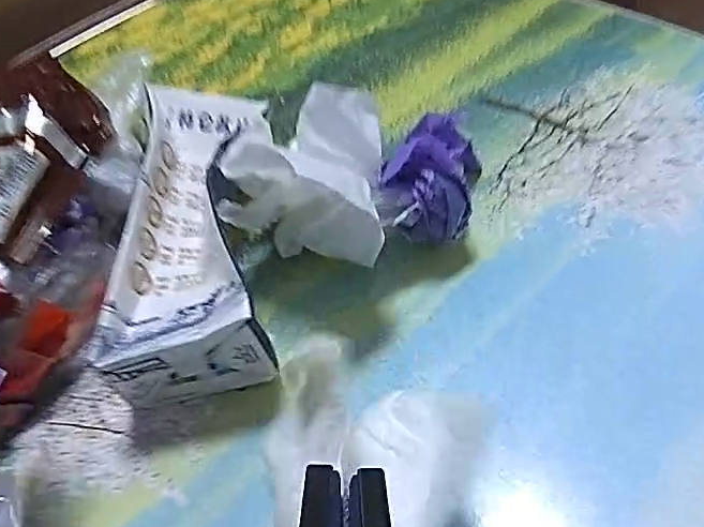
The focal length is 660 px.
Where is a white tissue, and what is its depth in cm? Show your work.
Pixel: (312, 187)
Edge pixels: (223, 174), (377, 174)
Span in pixels = 377 - 223 = 154 px
Real span ≈ 4.7 cm
Distance from the camera = focal length × real span / span in pixels = 660 × 4.7 / 154 = 20.1 cm
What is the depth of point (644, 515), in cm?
15.5
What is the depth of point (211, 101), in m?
0.252
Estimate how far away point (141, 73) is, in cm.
30.3
